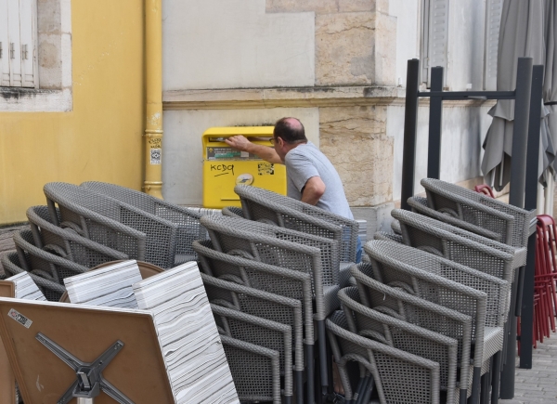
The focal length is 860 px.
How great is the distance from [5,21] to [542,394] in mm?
4004

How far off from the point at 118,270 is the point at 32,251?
2.59 feet

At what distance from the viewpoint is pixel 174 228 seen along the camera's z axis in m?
3.86

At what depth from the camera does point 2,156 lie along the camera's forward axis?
16.8ft

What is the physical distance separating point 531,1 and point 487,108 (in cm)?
199

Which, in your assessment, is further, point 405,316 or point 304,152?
point 304,152

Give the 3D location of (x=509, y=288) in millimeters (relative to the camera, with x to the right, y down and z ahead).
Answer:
(1005, 376, 3752)

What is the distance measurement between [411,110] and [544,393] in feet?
6.32

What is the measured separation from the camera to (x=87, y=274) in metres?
2.92

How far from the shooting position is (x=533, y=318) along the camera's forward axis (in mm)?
5812

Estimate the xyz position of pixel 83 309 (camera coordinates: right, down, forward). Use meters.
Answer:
(-0.56, 0.31, 2.47)

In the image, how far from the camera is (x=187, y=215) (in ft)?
14.7

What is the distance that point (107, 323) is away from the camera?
247 centimetres

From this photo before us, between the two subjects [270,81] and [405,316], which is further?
[270,81]

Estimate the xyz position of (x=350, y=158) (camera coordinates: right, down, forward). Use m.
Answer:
(0.54, -0.33, 6.51)

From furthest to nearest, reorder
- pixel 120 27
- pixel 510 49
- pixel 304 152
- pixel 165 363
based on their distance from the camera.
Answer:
pixel 510 49 → pixel 120 27 → pixel 304 152 → pixel 165 363

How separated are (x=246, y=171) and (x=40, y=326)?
4.04 metres

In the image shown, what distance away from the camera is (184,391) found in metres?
2.78

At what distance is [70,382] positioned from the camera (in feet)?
8.57

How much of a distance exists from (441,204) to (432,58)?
4.39 m

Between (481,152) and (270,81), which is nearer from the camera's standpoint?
(270,81)

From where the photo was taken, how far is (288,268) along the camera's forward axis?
3549 millimetres

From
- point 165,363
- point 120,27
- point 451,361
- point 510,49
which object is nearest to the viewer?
point 165,363
